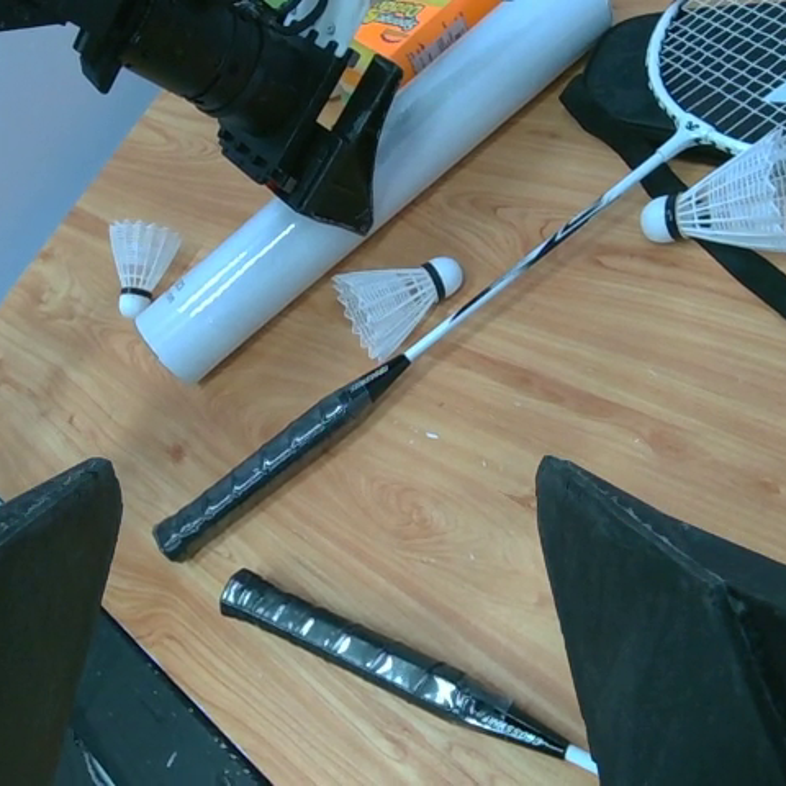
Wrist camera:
[request] If the picture were mirrored horizontally, on which side of the racket handle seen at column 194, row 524 would the long white tube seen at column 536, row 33 show up, right or left?
a) left
b) right
[reply] a
[request] Which way could the long white tube slide in the image and risk hitting the feathery white shuttlecock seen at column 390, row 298, right or left?
a) right
b) left
[reply] b
[request] For the racket handle to come late in a sideways sweep across the picture, which side should the sweep start on, left or right?
a) right
b) left
[reply] a
[request] Should the gripper head left in the camera's view if it wants to get sideways closer to the feathery white shuttlecock?
a) no
b) yes
[reply] a
